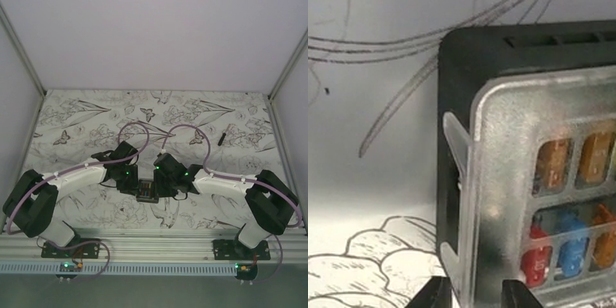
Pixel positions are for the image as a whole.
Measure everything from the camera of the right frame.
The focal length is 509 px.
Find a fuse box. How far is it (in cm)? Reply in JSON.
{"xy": [597, 161], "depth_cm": 13.4}
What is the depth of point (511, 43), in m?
0.125
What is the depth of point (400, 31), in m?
0.131
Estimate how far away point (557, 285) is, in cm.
16.0
